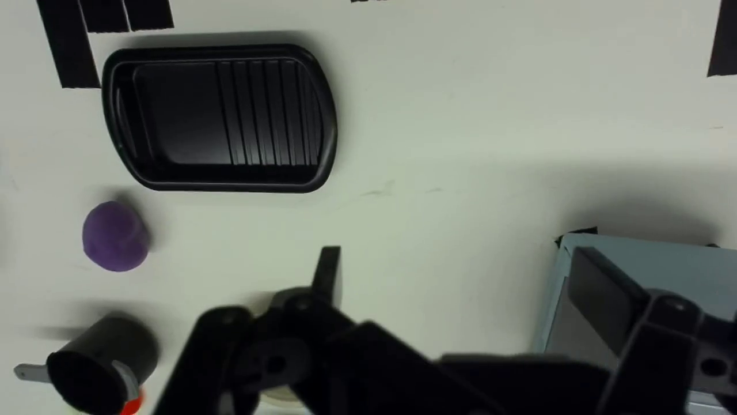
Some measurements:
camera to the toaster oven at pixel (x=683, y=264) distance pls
41.0 centimeters, roughly.
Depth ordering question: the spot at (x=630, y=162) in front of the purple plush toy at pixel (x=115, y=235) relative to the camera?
Yes.
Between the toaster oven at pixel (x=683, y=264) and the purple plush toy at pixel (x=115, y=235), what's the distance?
roughly 61.1 centimeters
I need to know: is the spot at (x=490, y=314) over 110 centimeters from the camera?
No.
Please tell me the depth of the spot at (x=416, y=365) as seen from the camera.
Roughly 8.6 centimeters from the viewpoint.
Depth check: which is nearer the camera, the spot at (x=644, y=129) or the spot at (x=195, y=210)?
The spot at (x=644, y=129), by the look of it.
